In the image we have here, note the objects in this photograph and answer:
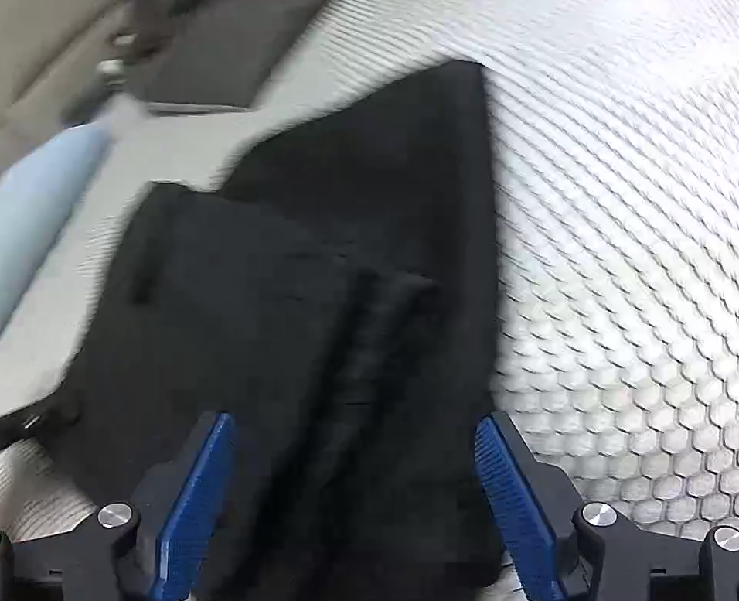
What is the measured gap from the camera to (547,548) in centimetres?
6.8

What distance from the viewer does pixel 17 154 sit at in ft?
3.224

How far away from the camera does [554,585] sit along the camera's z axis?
0.063 metres

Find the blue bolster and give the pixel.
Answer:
(23,242)

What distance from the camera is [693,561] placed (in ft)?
0.191
